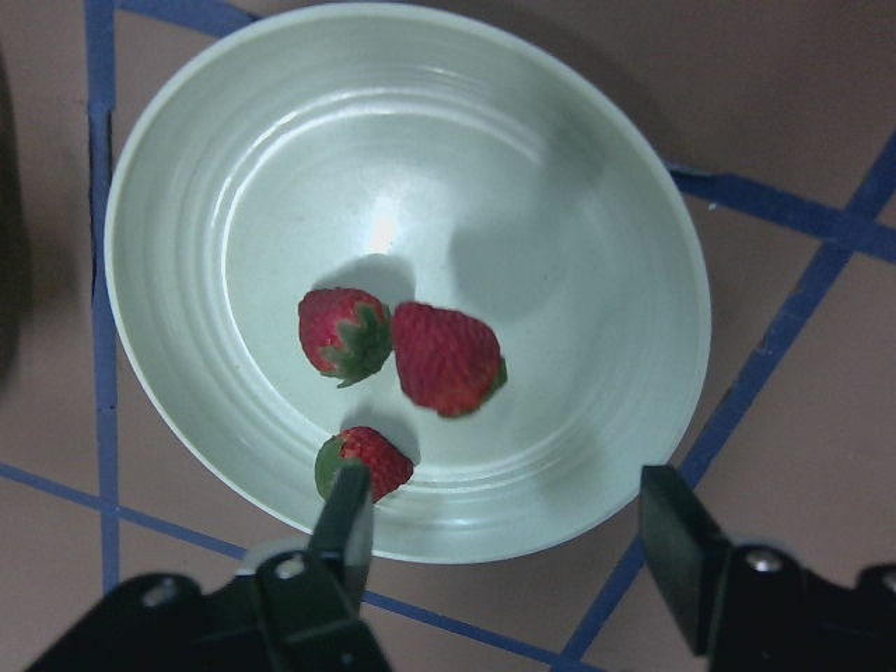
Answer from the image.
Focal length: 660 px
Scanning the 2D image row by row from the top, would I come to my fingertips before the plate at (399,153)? no
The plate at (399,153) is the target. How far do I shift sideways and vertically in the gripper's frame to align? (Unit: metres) left 0.031 metres, up 0.083 metres
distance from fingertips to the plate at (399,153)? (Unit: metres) roughly 0.106 metres
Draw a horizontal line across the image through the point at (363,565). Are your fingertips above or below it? above
